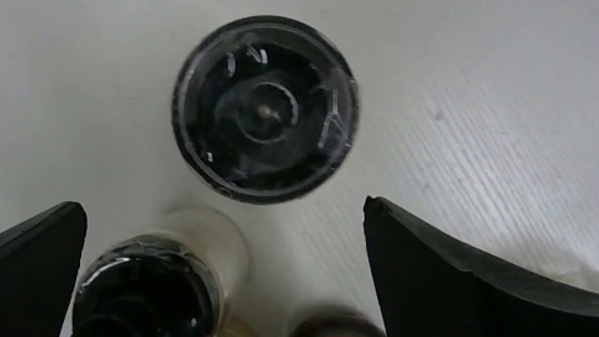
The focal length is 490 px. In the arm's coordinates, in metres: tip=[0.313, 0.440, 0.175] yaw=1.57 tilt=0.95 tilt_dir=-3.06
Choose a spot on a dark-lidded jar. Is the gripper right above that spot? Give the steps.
Dark-lidded jar: at (265, 109)
Spot straight below the gripper: (261, 194)
Error right in the picture ≈ 0.012 m
Error up in the picture ≈ 0.032 m
Picture right, in the arm's axes = (cos(yaw), sin(yaw)) = (cos(1.57), sin(1.57)) = (0.001, 1.000)
Picture up, in the arm's axes = (-sin(yaw), cos(yaw)) = (-1.000, 0.001)
Move = error right * picture right + error up * picture up = 0.012 * (0.001, 1.000) + 0.032 * (-1.000, 0.001) = (-0.032, 0.012) m
Goal = tip + move = (0.313, 0.440) + (-0.032, 0.012) = (0.281, 0.452) m
Distance to move = sqrt((-0.032)^2 + 0.012^2) = 0.034 m
Lined up (within 0.02 m)? 0.034 >= 0.02, so no
